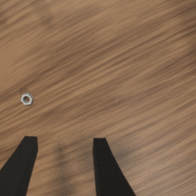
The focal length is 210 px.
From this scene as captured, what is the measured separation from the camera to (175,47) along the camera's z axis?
0.175m

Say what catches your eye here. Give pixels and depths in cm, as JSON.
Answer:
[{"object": "nut", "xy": [26, 101], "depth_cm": 18.1}]

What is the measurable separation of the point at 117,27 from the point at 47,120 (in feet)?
0.350

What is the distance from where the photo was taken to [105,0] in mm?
158

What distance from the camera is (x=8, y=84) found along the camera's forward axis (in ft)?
0.581

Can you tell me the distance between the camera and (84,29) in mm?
166

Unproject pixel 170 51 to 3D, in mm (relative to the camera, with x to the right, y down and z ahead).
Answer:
(66, -42, 176)

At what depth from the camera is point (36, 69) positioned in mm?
174

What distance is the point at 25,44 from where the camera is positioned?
0.166m

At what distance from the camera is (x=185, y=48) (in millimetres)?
175

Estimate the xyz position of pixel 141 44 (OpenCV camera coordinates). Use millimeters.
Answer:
(38, -46, 172)

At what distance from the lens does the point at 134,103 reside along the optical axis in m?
0.190
